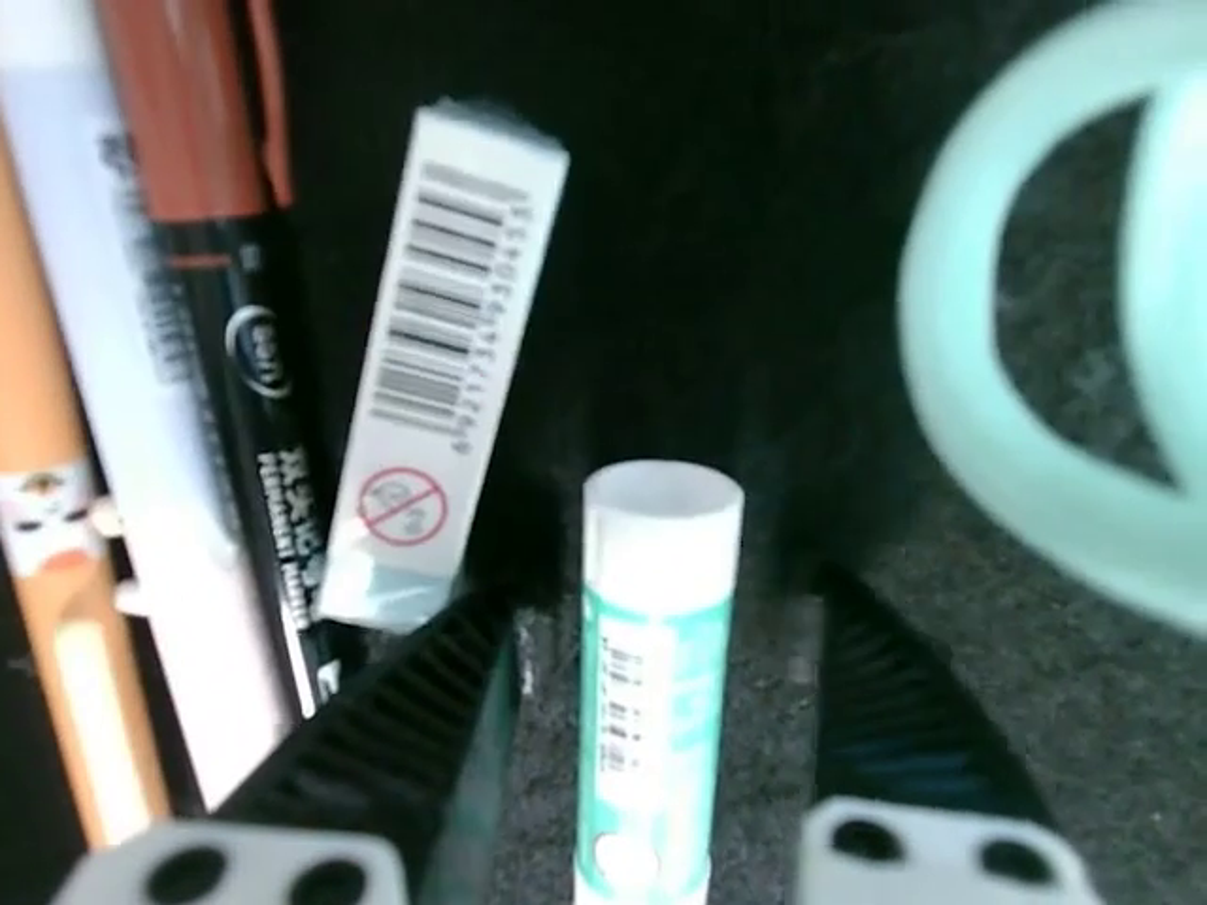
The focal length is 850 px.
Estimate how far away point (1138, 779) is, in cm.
14.8
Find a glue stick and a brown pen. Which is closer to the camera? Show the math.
Glue stick: pixel (664, 519), depth: about 10.1 cm
Brown pen: pixel (57, 555), depth: about 12.2 cm
Comparison: 10.1 < 12.2
Answer: glue stick
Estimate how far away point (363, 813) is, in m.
0.08
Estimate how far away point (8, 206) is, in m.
0.11
